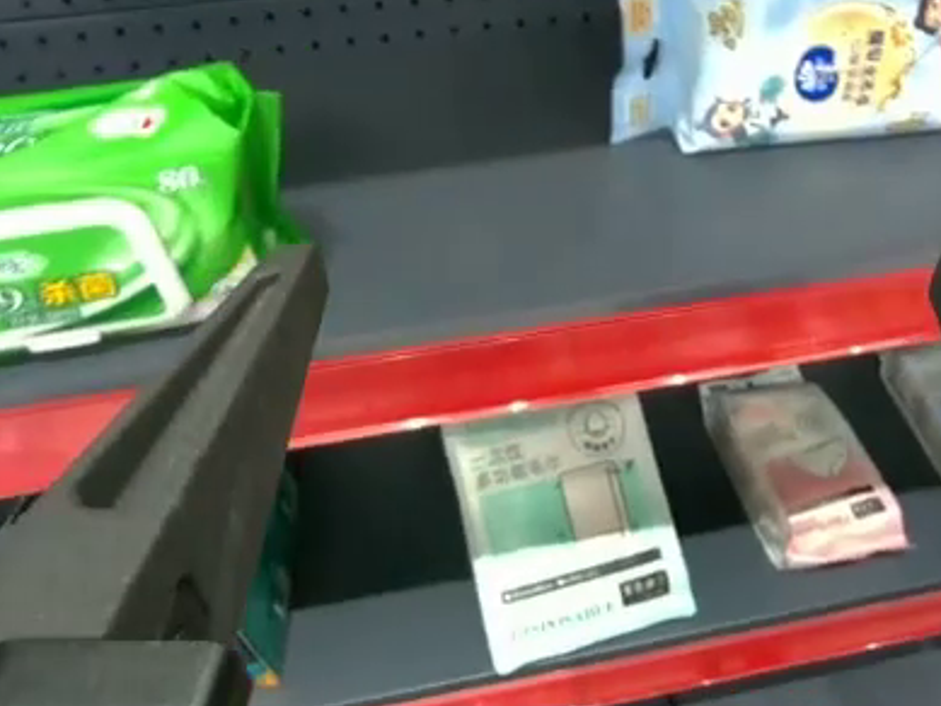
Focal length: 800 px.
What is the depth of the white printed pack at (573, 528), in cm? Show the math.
Actual size ~ 16.1 cm
Opposite edges: (470, 551), (666, 508)
Size in pixels = sqrt((666 - 470)**2 + (551 - 508)**2) = 201 px
Depth = focal length * actual size / size in pixels = 800 * 16.1 / 201 = 64.1 cm
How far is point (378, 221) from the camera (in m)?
0.410
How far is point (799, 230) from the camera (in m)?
0.395
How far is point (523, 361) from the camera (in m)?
0.332
